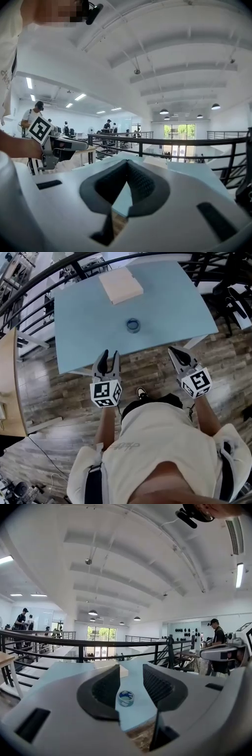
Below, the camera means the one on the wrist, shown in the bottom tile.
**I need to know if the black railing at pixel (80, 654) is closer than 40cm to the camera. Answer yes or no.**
no

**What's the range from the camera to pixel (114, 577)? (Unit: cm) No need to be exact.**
around 311cm

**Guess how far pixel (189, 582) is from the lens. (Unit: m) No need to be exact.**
around 2.41m

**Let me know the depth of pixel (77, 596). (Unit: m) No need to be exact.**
around 4.81m

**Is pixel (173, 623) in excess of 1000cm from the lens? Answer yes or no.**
no

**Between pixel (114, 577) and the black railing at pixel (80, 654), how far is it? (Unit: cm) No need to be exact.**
around 357cm

